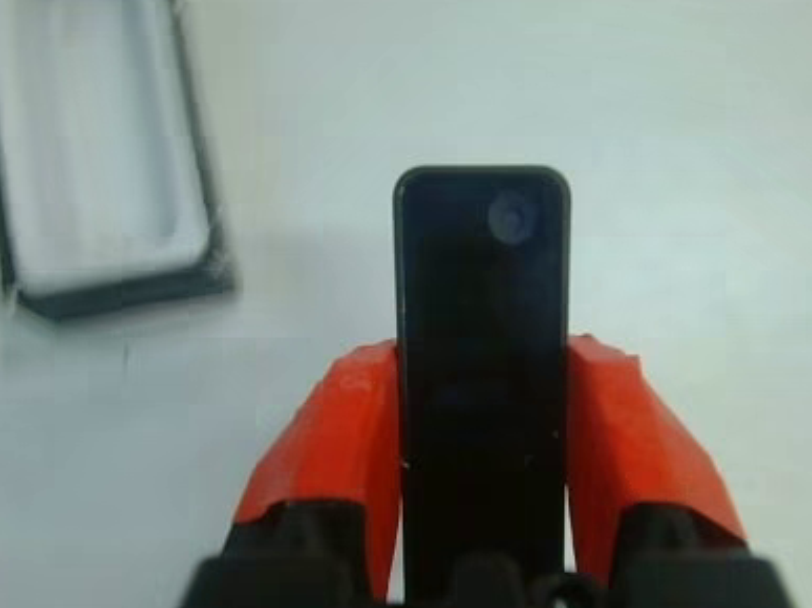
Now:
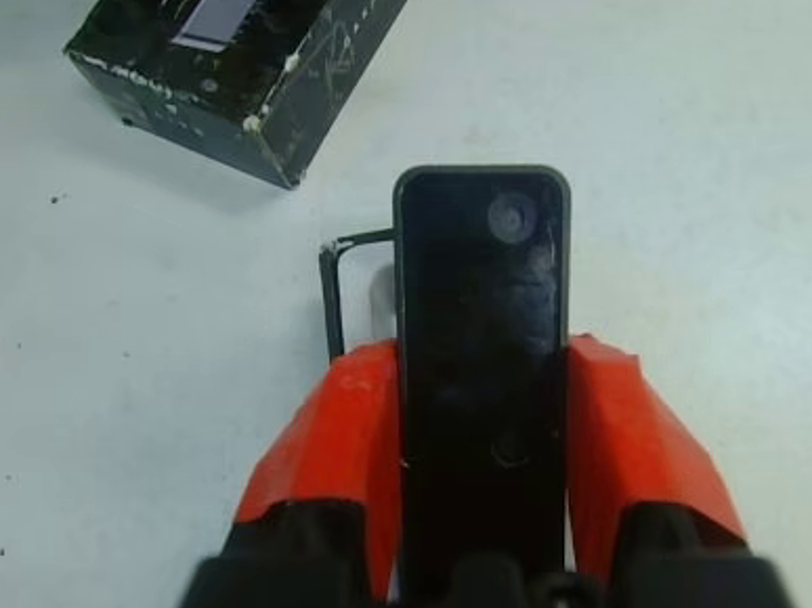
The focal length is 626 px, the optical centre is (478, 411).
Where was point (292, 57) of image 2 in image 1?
out of view
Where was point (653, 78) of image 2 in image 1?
out of view
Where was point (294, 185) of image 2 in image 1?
out of view
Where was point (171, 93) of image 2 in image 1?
out of view
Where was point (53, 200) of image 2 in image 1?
out of view
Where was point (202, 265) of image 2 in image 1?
out of view
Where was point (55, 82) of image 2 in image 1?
out of view
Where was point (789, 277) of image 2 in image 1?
out of view
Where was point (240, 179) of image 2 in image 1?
out of view
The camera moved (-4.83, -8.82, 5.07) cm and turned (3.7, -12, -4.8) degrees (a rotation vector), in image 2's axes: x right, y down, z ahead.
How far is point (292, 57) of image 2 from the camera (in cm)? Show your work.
Match in image 1: out of view, so can't triangulate
Depth ≈ 14.3 cm
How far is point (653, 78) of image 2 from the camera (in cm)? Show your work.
Match in image 1: out of view, so can't triangulate
Depth ≈ 16.6 cm
